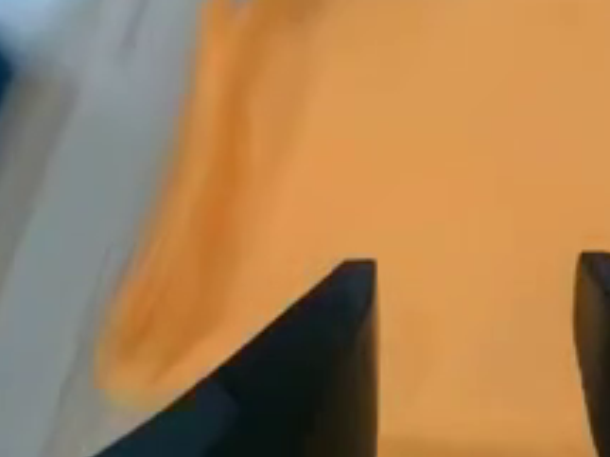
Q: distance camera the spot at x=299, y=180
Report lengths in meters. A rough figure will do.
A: In camera coordinates, the spot at x=299, y=180 has a depth of 0.28 meters.
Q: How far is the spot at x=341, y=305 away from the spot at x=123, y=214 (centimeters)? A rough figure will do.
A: The real-world distance between the spot at x=341, y=305 and the spot at x=123, y=214 is approximately 24 centimeters.
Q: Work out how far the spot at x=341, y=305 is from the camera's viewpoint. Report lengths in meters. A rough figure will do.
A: The distance between the lens and the spot at x=341, y=305 is 0.09 meters.
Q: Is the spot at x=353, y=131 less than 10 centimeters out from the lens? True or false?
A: false
